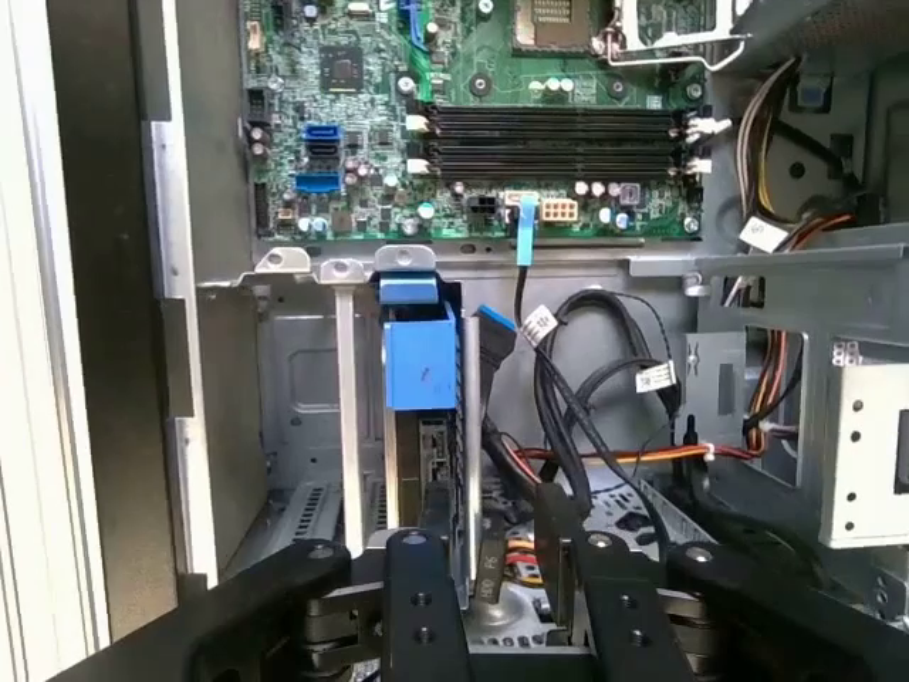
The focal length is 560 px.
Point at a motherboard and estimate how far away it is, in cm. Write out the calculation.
Position in the image: (408, 120)
Endpoints: (245, 121), (682, 121)
Span in pixels = 682 - 245 = 437 px
Actual span ≈ 22.8 cm
Depth = focal length · actual span / span in pixels = 560 · 22.8 / 437 = 29.2 cm
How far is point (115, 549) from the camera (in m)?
0.147
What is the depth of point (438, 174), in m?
0.290
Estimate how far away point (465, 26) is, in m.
0.289
